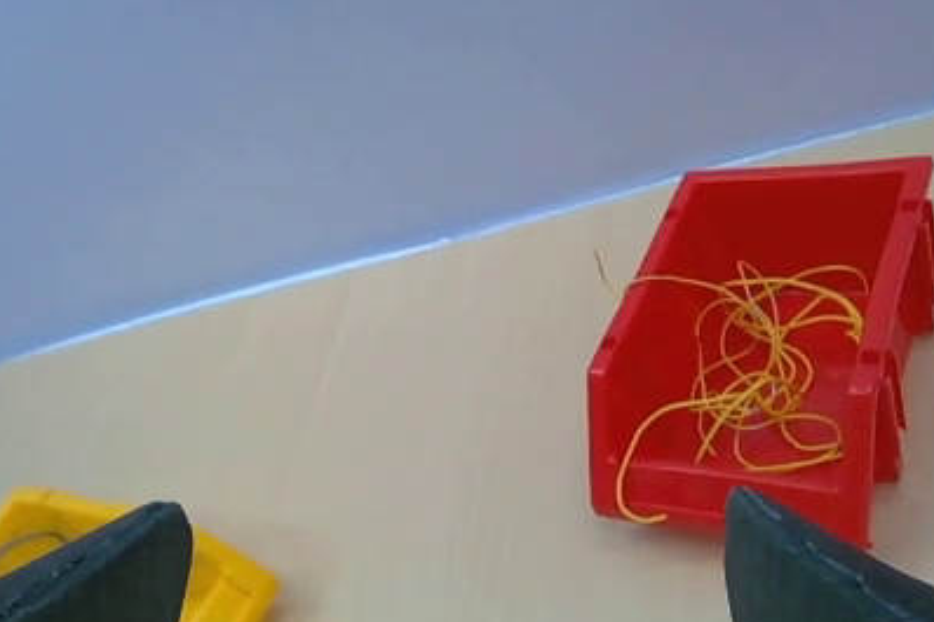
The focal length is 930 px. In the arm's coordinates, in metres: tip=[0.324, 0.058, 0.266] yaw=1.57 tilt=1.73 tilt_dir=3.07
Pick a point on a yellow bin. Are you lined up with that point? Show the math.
Yellow bin: pixel (233, 590)
Where the gripper would land if lowered straight down: below the picture
Error right in the picture: about -0.215 m
Error up in the picture: about 0.189 m
Picture right, in the arm's axes = (cos(yaw), sin(yaw)) = (cos(1.57), sin(1.57)) = (0.001, 1.000)
Picture up, in the arm's axes = (-sin(yaw), cos(yaw)) = (-1.000, 0.001)
Move = error right * picture right + error up * picture up = -0.215 * (0.001, 1.000) + 0.189 * (-1.000, 0.001) = (-0.189, -0.215) m
New position = tip + move = (0.324, 0.058) + (-0.189, -0.215) = (0.135, -0.157) m
Distance to move = sqrt((-0.189)^2 + (-0.215)^2) = 0.286 m
Lined up (within 0.02 m)? 0.286 >= 0.02, so no
